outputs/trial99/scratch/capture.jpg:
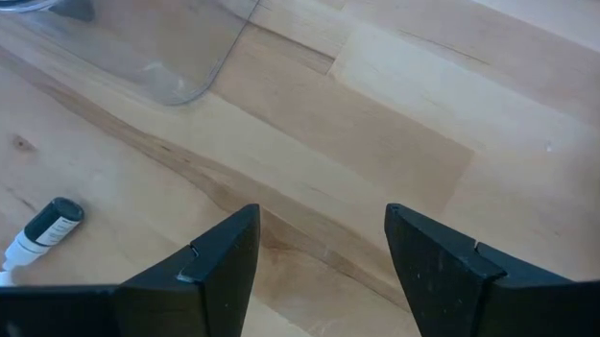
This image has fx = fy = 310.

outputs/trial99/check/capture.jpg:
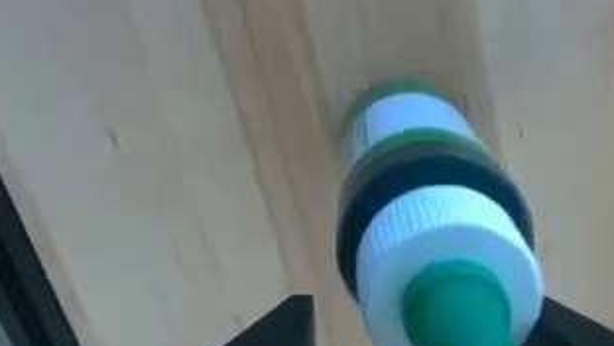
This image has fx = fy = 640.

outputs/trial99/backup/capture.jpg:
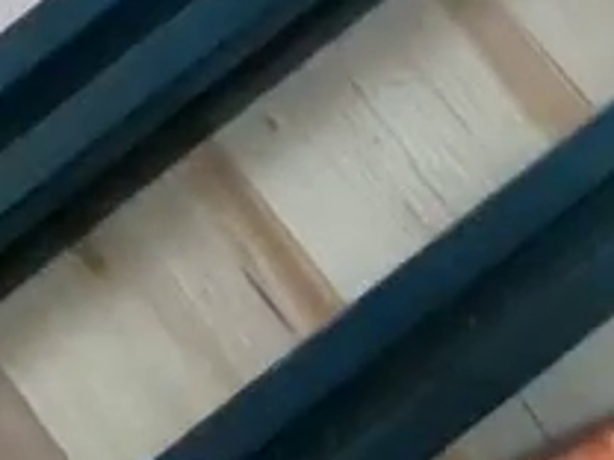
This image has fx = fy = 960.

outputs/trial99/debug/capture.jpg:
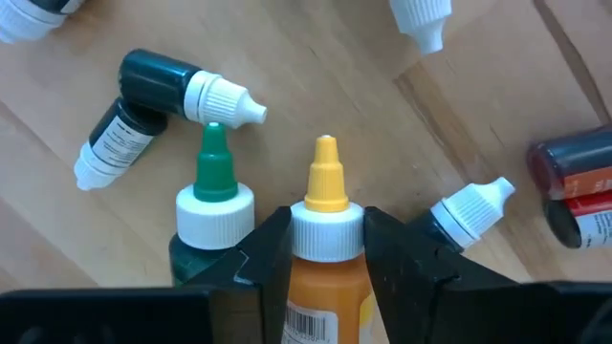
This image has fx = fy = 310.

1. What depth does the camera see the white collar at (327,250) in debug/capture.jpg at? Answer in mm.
around 94 mm
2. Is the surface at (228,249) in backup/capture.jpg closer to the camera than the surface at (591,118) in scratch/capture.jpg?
yes
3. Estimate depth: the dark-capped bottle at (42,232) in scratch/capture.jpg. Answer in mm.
around 174 mm
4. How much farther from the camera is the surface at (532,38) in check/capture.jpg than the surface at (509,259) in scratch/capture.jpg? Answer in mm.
104 mm
